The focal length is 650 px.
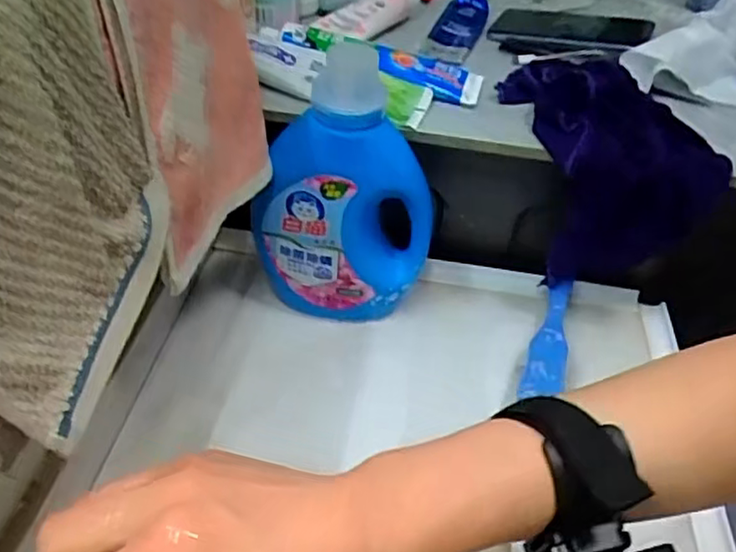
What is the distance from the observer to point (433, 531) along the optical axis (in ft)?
0.784

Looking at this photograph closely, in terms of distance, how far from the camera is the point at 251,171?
1.585 feet

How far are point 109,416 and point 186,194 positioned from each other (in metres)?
0.226

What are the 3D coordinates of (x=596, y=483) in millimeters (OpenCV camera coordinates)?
(86, 78, 246)

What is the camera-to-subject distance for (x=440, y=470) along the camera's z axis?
0.827 feet

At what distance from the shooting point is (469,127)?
0.554m

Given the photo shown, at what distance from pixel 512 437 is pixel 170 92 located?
257 millimetres

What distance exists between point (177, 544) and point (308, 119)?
0.356 m

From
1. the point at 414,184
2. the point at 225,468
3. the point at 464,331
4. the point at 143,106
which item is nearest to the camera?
the point at 225,468

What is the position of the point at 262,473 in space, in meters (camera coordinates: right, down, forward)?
(-0.040, 0.075, 0.249)

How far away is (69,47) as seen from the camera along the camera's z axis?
0.266 m

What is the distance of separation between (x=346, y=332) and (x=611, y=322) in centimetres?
25.8

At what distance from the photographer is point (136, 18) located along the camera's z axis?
0.314 metres

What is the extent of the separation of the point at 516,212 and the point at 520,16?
0.748 ft

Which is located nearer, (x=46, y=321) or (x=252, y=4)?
(x=46, y=321)

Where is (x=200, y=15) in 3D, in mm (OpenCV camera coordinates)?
(-100, -155, 389)

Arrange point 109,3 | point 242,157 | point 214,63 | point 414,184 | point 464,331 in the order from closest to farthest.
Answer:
point 109,3
point 214,63
point 242,157
point 414,184
point 464,331

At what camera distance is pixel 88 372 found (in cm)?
28.2

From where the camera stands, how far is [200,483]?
228 mm

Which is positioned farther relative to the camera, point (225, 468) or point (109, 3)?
point (109, 3)

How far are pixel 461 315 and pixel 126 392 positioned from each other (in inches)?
12.36

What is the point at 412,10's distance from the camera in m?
0.718

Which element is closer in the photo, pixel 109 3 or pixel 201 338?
pixel 109 3
